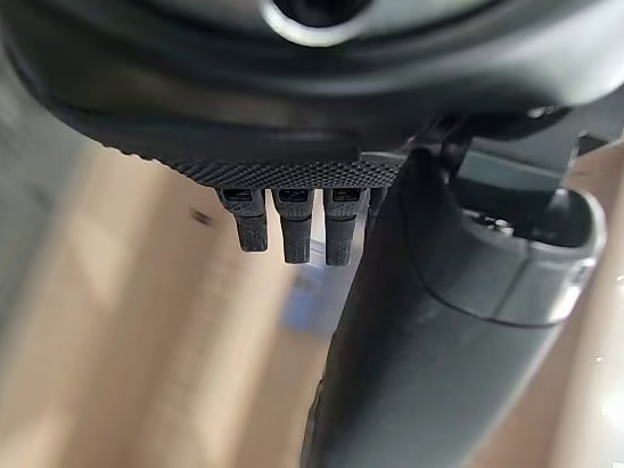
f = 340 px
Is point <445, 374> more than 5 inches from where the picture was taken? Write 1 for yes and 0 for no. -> 0
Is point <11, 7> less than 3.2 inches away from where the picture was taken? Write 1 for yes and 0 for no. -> 1
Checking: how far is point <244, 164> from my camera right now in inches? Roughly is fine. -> 3 inches
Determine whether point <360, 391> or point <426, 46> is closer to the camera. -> point <426, 46>
